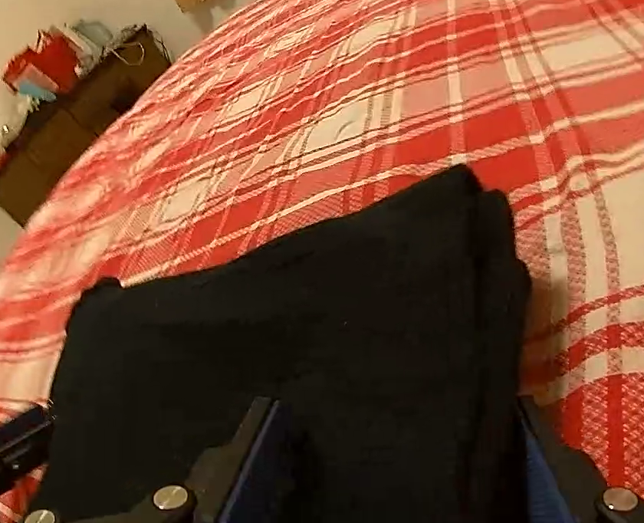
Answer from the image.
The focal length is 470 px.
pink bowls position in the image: no pink bowls in this image
the spot at (550, 77) depth: 194mm
dresser pixel: (73, 123)
